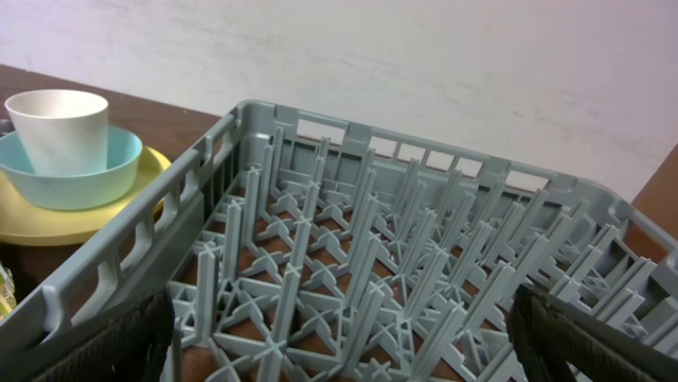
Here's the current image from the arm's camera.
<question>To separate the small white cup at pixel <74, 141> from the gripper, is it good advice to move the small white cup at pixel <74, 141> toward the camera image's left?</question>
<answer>yes</answer>
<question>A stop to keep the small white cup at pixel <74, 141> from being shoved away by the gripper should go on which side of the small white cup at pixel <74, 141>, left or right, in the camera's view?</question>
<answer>left</answer>
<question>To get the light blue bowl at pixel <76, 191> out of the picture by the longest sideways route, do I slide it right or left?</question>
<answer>right</answer>
